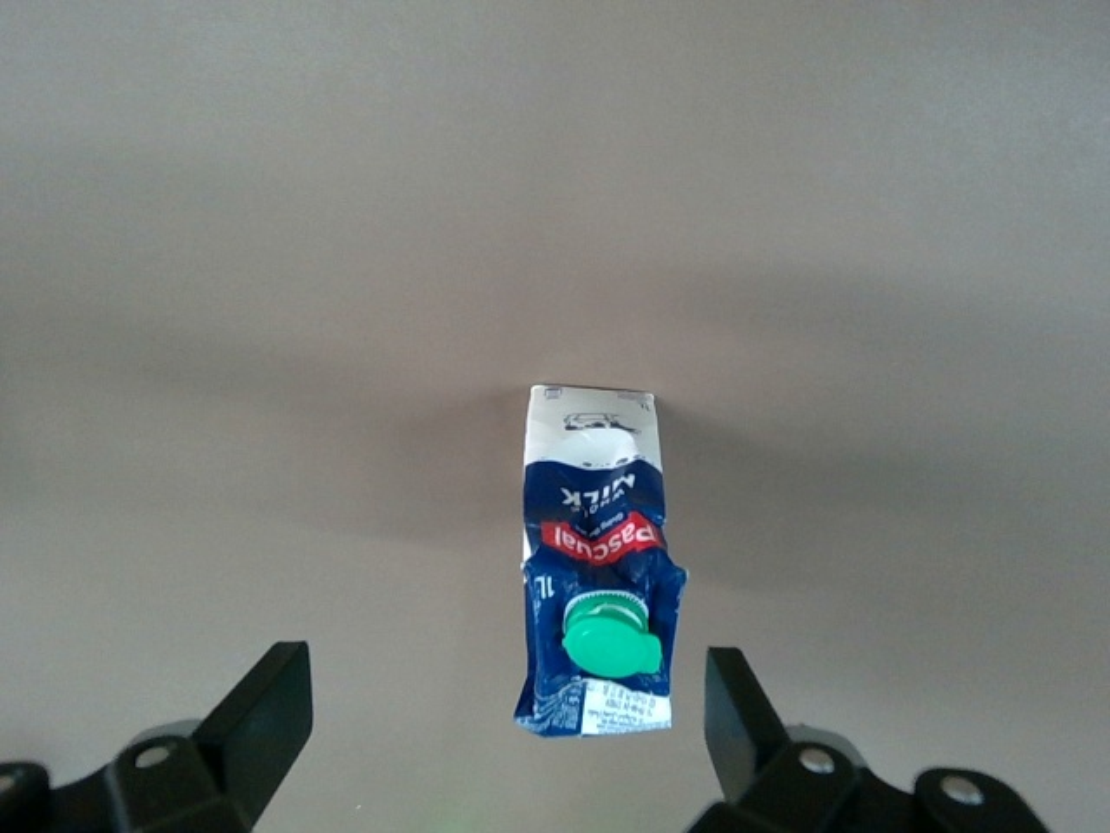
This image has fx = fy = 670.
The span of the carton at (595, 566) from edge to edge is 56 mm.
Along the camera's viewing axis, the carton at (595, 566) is 255 mm out.
